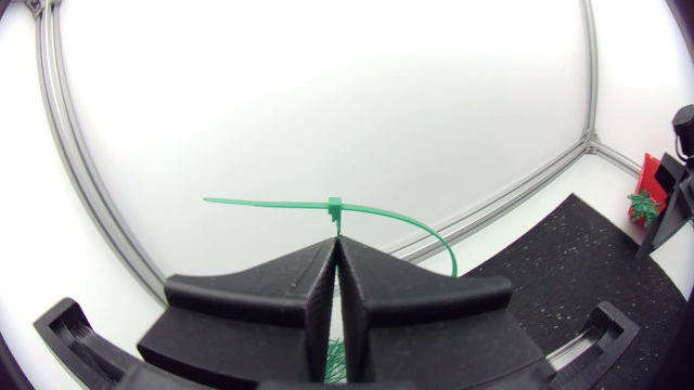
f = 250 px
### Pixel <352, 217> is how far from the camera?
42.2 cm

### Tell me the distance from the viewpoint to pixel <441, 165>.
42.2 cm

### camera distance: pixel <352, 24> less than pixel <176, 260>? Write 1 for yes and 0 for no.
1

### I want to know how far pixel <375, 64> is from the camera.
31.7 cm

